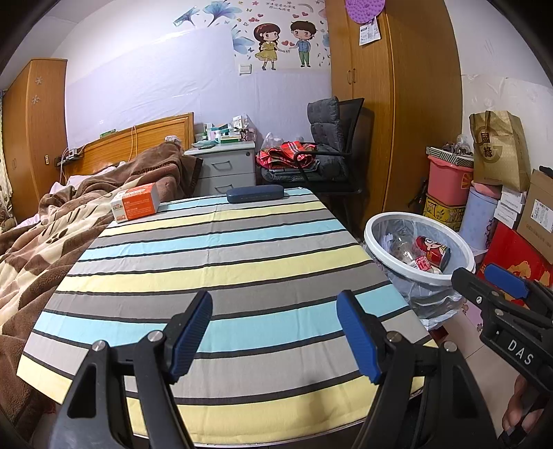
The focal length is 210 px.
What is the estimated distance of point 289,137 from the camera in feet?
4.834

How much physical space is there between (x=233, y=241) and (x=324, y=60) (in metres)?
1.625

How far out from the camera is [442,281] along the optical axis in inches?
9.10

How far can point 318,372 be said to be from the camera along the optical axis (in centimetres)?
16.3

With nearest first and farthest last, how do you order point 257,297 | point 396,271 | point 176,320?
point 176,320 → point 257,297 → point 396,271

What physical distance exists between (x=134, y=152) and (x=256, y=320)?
1.645 metres

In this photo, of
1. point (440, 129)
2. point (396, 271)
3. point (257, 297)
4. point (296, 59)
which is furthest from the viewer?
point (296, 59)

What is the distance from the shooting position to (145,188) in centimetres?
47.4

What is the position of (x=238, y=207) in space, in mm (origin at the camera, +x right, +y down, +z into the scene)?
(-82, -70, 495)

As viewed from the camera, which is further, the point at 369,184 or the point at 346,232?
the point at 369,184

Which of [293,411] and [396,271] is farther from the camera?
[396,271]

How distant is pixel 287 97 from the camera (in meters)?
1.315

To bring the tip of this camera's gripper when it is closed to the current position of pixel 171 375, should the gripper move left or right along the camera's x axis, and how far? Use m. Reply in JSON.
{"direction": "left", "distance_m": 0.036}

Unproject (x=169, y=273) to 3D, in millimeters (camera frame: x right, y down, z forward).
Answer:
(-157, 55, 291)

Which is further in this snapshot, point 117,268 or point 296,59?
point 296,59

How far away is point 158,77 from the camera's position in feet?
3.614

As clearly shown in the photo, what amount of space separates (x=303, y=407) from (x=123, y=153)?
1819mm

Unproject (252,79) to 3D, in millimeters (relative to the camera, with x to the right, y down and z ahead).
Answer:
(-150, -1139, 1225)

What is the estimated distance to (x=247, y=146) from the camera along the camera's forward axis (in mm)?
1051

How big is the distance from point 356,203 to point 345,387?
1166 mm

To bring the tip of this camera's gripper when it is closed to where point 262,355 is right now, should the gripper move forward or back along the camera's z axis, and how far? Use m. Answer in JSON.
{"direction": "forward", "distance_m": 0.052}

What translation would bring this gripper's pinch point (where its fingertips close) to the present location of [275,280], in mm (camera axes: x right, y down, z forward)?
(3, 23, 146)

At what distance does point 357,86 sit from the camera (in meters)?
0.902

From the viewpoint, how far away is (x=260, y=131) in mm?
1430

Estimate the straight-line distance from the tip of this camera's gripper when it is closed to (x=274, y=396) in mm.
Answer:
102

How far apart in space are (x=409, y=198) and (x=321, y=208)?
744mm

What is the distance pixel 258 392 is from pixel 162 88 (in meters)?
1.821
